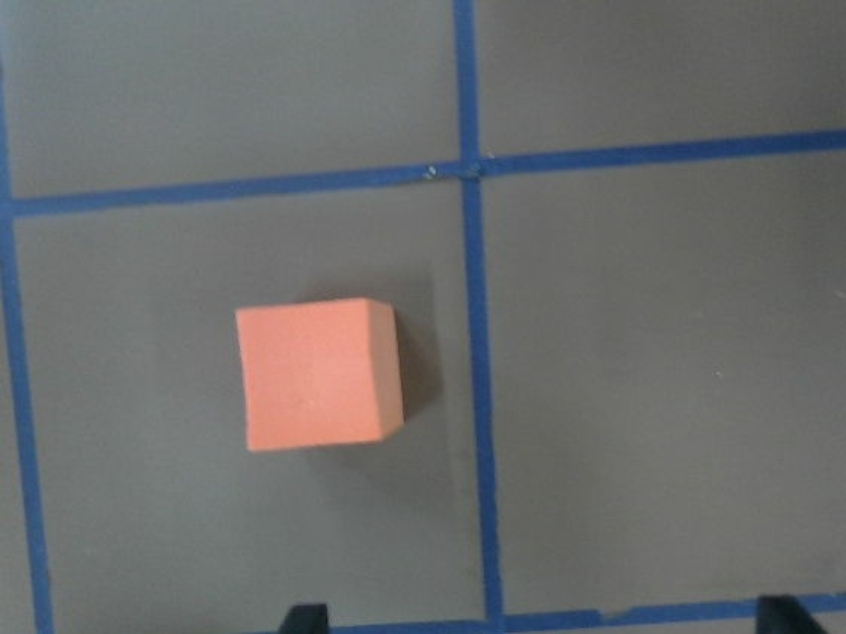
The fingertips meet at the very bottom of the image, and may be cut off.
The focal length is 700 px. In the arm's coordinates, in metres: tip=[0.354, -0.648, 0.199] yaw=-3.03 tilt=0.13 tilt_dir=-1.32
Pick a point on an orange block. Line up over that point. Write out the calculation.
Orange block: at (320, 361)
Where the gripper would land: (520, 487)
Gap right in the picture ≈ -0.086 m
Gap up in the picture ≈ 0.065 m
Picture right, in the arm's axes = (cos(yaw), sin(yaw)) = (cos(-3.03), sin(-3.03)) = (-0.994, -0.111)
Picture up, in the arm's axes = (-sin(yaw), cos(yaw)) = (0.111, -0.994)
Move = gap right · picture right + gap up · picture up = -0.086 · (-0.994, -0.111) + 0.065 · (0.111, -0.994) = (0.093, -0.055) m
Goal = tip + move = (0.354, -0.648) + (0.093, -0.055) = (0.447, -0.703) m
Distance to move = √(0.093² + (-0.055)²) = 0.108 m
Lined up already (within 0.02 m)? 0.108 ≥ 0.02, so no
